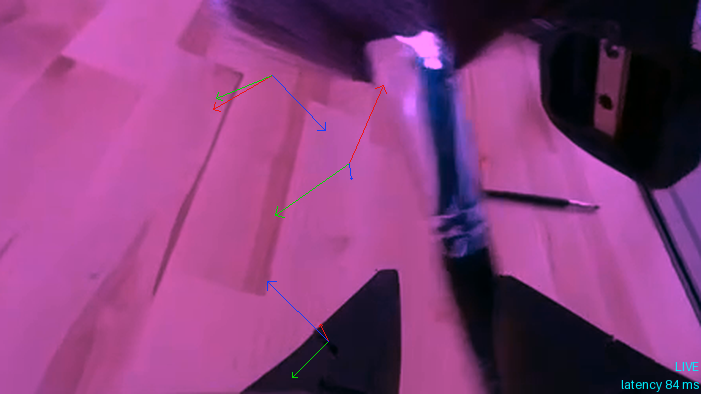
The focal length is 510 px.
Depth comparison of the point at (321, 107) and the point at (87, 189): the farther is the point at (321, 107).
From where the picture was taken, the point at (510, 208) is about 348 mm away.
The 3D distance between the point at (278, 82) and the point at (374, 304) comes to 270 mm.
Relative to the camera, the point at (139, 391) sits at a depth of 186 mm.
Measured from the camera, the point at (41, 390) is 175 mm away.
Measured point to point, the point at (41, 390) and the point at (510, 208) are 278 mm apart.
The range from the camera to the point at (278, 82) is 337 mm.
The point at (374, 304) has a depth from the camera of 87 mm.
